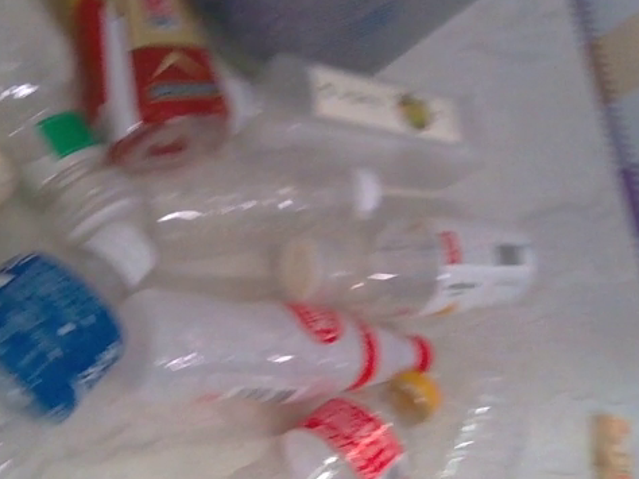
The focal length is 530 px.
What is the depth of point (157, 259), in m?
0.296
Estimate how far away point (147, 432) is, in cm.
27.5
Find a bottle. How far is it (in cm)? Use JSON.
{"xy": [390, 269], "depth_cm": 31.6}
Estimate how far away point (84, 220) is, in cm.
24.1
